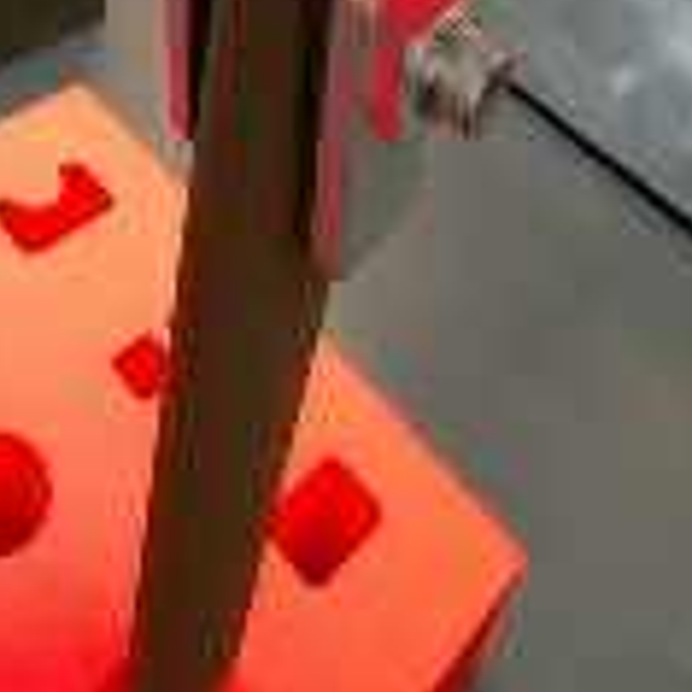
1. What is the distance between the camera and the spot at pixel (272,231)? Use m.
Roughly 0.151 m.
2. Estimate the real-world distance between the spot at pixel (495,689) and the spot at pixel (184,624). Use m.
Roughly 0.153 m.
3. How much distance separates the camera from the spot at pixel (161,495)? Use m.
Roughly 0.194 m.
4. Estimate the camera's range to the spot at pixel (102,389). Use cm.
Roughly 28.9 cm.
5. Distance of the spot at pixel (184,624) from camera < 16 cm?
No.
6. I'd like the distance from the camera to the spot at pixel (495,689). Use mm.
Roughly 329 mm.
